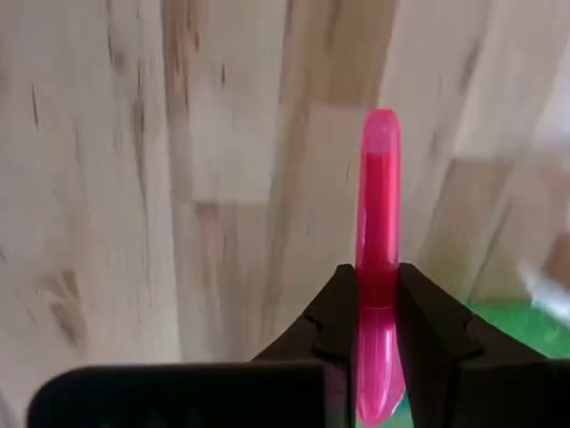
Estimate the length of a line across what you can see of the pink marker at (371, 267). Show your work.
Actual size ≈ 1.0 cm
Endpoints: (356, 268), (397, 267)
Size in the image = sqrt((397 - 356)^2 + (268 - 267)^2) = 41 px
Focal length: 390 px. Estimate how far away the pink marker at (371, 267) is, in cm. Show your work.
Distance from the camera = focal length * actual size / size in the image = 390 * 1.0 / 41 = 9.5 cm
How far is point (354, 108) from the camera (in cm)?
17.0
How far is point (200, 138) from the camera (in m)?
0.161
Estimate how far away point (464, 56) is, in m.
0.170
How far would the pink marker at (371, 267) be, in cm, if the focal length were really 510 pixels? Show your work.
Distance from the camera = focal length * actual size / size in the image = 510 * 1.0 / 41 = 12.4 cm
